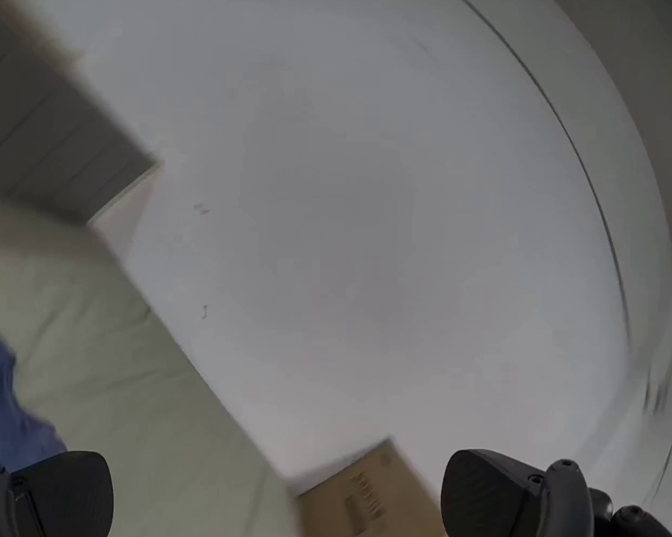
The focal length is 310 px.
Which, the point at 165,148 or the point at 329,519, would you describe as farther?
the point at 165,148

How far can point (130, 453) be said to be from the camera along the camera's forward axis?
401 mm

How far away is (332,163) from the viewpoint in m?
1.233

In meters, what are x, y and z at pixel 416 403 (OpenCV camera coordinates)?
(0.385, 0.591, 1.274)

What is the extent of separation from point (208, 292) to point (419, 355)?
36.37 inches

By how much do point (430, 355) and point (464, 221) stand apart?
0.629 meters

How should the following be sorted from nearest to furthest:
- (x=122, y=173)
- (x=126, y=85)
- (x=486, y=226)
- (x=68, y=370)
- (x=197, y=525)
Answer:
1. (x=68, y=370)
2. (x=197, y=525)
3. (x=122, y=173)
4. (x=126, y=85)
5. (x=486, y=226)

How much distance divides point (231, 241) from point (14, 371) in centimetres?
90.0

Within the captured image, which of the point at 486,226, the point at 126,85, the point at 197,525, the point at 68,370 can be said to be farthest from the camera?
the point at 486,226

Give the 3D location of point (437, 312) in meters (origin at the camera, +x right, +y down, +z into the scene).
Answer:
(0.454, 0.183, 1.313)

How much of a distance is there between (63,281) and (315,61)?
1343 millimetres

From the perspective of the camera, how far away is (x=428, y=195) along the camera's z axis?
133.5 centimetres

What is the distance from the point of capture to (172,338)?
101.5 centimetres

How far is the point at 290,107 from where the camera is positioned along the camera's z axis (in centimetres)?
119.7

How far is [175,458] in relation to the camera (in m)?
0.532

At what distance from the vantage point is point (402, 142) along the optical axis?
1321 mm

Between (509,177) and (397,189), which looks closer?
(397,189)

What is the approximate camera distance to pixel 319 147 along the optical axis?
1.223 m

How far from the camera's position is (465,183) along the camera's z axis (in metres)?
1.390

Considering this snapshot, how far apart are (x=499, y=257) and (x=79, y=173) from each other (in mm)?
1733

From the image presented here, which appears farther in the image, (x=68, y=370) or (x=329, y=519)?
(x=329, y=519)

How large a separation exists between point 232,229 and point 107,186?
1.635 ft

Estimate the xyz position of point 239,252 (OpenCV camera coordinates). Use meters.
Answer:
(-0.361, -0.064, 1.121)
